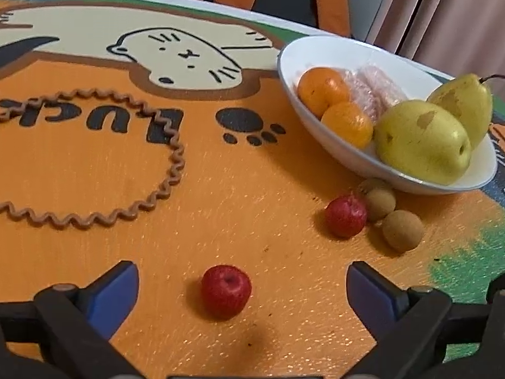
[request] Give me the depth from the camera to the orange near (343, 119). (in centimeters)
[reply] 27.6 cm.
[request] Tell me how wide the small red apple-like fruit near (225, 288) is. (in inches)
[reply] 0.9 in.
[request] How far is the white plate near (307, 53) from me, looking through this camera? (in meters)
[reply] 0.349 m.
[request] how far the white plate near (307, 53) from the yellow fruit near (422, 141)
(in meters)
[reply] 0.143 m.
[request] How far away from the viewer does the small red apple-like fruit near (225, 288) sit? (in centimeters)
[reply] 18.2 cm.
